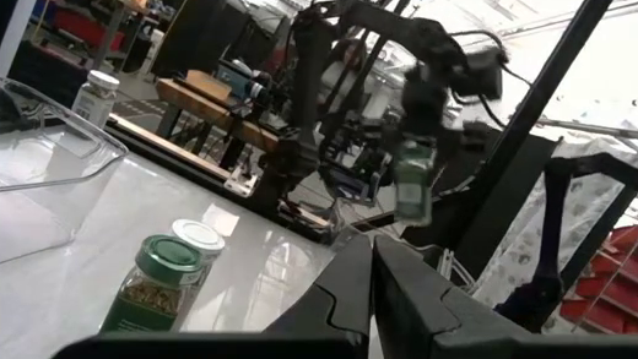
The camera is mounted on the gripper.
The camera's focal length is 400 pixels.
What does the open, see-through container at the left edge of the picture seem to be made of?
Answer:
It seems to be made of clear plastic or glass.
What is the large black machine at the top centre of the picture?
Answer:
A robot arm
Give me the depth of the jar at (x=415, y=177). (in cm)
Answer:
Looks like 55.0 cm.
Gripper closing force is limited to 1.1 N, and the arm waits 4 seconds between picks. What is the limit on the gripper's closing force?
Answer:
1.1 N
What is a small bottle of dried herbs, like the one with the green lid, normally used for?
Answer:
It is normally used to store dried herbs for seasoning food.
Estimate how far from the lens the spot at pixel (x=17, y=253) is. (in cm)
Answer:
Looks like 37.1 cm.
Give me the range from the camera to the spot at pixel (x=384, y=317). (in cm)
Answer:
8.5 cm.
